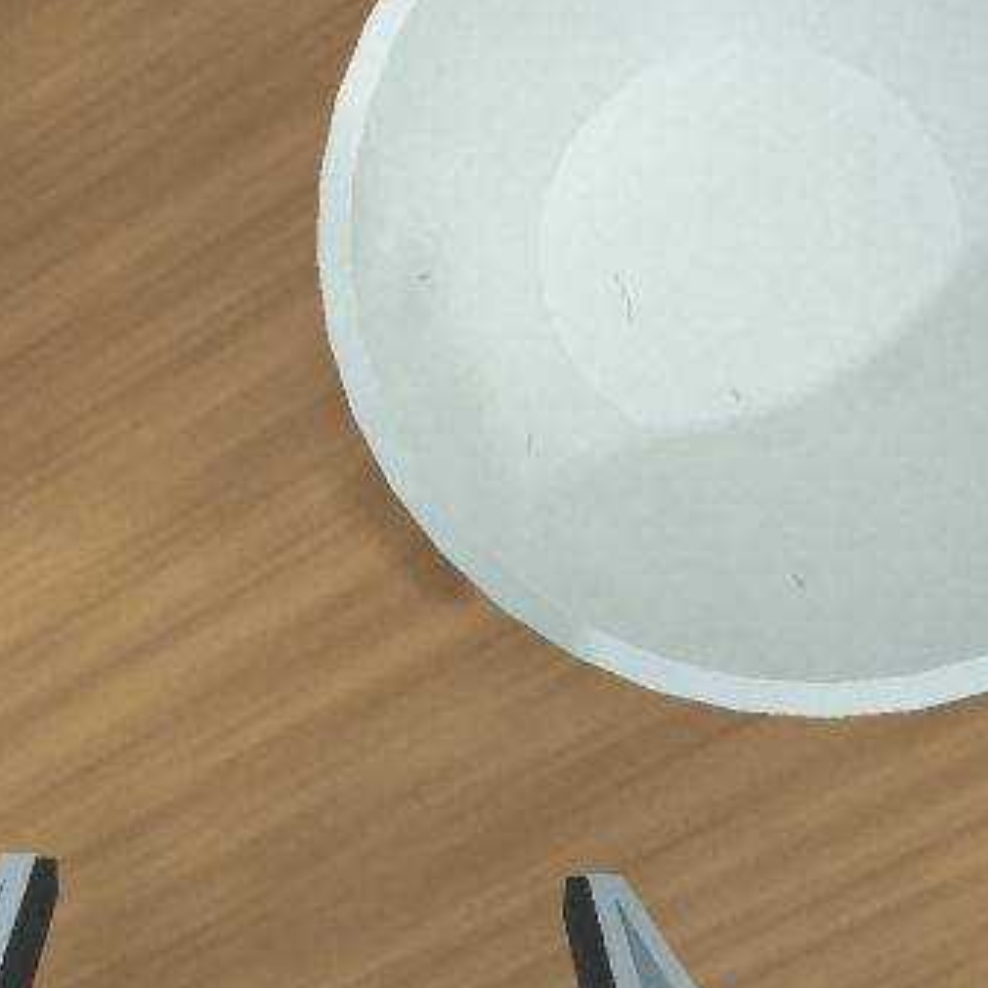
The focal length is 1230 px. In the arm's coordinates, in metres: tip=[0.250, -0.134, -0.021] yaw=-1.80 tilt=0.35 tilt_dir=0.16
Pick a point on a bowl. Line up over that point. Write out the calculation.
Bowl: pixel (810, 224)
Going straight down, the gripper lands at: (353, 758)
Error right in the image ≈ 0.048 m
Error up in the image ≈ 0.064 m
Image right, in the arm's axes = (cos(yaw), sin(yaw)) = (cos(-1.80), sin(-1.80)) = (-0.227, -0.974)
Image up, in the arm's axes = (-sin(yaw), cos(yaw)) = (0.974, -0.227)
Move = error right × image right + error up × image up = 0.048 × (-0.227, -0.974) + 0.064 × (0.974, -0.227) = (0.051, -0.061) m
Target = tip + move = (0.250, -0.134) + (0.051, -0.061) = (0.301, -0.195) m
Length of the move = √(0.051² + (-0.061)²) = 0.080 m
Lined up to begin with (within 0.02 m)? 0.080 ≥ 0.02, so no
